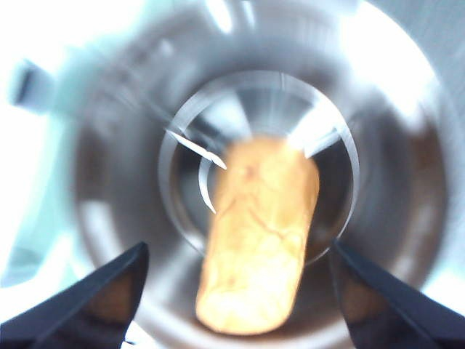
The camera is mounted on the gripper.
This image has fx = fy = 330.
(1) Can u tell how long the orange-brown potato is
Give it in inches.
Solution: 4 inches
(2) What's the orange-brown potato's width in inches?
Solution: 2 inches
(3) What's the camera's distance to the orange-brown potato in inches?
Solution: 6 inches
